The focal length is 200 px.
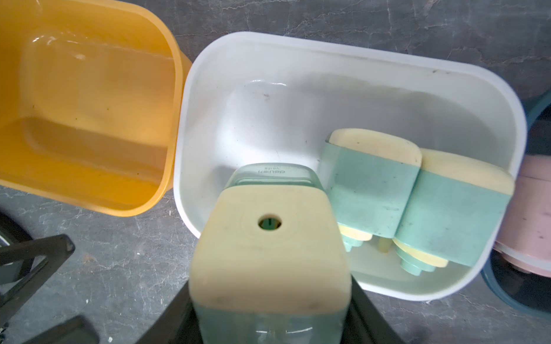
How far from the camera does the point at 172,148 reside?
0.165 meters

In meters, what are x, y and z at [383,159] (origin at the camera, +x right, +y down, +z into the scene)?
(0.073, -0.008, 0.136)

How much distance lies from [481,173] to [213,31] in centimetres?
25.7

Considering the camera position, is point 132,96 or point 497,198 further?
point 132,96

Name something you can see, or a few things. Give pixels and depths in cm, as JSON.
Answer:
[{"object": "green pencil sharpener", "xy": [269, 239], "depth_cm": 5.9}, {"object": "white storage box", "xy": [327, 47], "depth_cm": 14.2}]

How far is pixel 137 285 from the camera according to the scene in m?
0.254

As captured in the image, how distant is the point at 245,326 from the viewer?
0.055 m

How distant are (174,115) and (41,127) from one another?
21.4 centimetres

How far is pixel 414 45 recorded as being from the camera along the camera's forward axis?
19.7 centimetres

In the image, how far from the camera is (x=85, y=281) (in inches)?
10.19

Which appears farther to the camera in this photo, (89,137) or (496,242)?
(89,137)

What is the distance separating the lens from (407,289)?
161mm

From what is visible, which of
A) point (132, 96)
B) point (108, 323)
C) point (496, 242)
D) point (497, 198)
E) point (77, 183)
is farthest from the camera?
point (108, 323)

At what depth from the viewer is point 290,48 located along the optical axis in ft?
0.496

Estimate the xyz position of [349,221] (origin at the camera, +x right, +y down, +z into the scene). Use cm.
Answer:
(5.3, 3.2, 14.4)

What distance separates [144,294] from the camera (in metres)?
0.255

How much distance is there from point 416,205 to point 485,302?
0.648 feet

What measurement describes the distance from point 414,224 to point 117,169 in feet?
0.993
